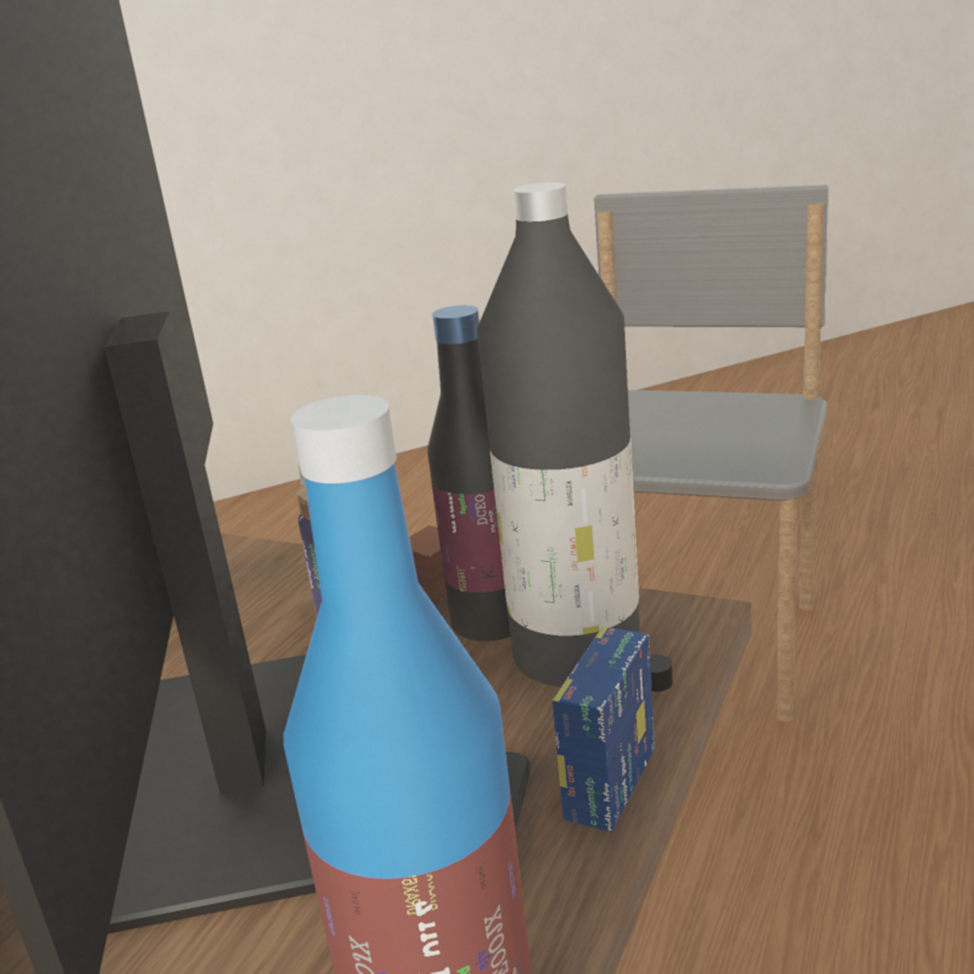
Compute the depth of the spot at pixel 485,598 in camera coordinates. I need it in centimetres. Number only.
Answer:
74.3
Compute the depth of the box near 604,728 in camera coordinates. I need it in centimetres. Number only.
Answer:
54.5
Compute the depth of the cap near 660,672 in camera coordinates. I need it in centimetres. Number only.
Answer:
67.7
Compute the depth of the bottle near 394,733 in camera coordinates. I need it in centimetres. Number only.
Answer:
34.1
